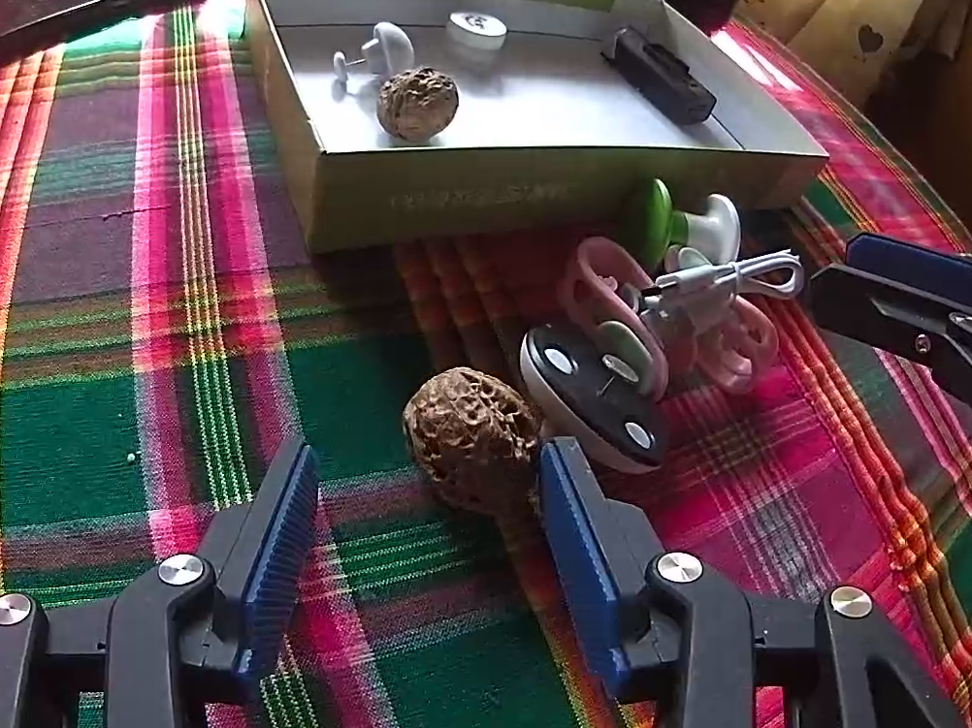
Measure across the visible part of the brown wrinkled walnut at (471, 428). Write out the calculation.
True size ≈ 3.0 cm
Edge pixels: (463, 510), (477, 370)
Apparent size = √((477 − 463)² + (510 − 370)²) = 141 px
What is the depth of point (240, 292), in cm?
15.5
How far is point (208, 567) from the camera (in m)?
0.07
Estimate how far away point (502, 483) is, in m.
0.12
